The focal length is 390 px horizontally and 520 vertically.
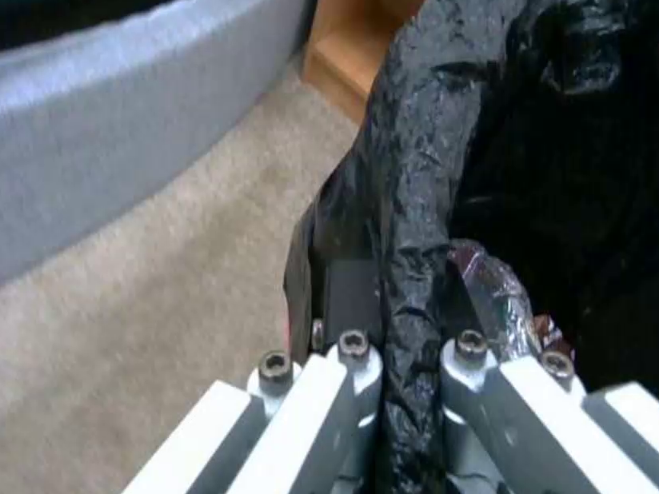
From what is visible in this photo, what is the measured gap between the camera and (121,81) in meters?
0.429

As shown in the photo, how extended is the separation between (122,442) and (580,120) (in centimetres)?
46.1

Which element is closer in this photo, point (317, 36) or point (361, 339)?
point (361, 339)

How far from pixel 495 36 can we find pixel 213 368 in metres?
0.439

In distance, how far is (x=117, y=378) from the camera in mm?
448

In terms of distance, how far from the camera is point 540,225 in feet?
0.691

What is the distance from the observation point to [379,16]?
2.957 feet

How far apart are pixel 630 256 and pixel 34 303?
0.564 m

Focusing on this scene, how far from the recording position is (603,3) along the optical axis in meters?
0.149

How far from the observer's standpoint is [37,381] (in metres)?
0.424

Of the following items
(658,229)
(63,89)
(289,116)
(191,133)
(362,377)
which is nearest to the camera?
(362,377)

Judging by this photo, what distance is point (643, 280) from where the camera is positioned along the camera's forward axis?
198 millimetres

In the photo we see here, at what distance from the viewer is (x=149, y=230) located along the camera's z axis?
0.547 m

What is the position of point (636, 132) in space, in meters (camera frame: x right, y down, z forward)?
(0.141, -0.040, 0.170)

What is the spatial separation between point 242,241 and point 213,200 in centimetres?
7.1

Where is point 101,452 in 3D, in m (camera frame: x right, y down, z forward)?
(-0.234, 0.160, 0.410)

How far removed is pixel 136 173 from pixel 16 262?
14.9 centimetres

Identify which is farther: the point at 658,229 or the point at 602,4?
the point at 658,229

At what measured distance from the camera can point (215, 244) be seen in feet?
1.869

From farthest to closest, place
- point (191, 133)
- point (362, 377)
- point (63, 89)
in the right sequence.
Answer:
point (191, 133) > point (63, 89) > point (362, 377)

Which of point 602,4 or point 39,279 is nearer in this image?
point 602,4

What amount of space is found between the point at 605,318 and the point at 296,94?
2.171 feet

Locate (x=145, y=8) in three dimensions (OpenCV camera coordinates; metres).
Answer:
(-0.211, -0.205, 0.456)
